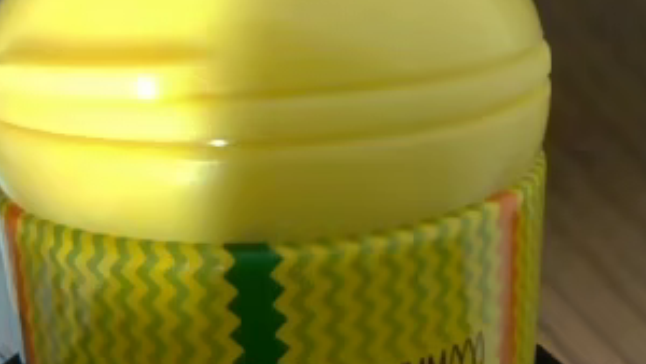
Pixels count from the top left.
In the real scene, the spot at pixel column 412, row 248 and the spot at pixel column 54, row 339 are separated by 0.03 m, point to point.
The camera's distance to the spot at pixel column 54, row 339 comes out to 0.06 m.
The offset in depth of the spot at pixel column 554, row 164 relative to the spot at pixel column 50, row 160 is 0.07 m.
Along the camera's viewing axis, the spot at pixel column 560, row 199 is 0.13 m out.
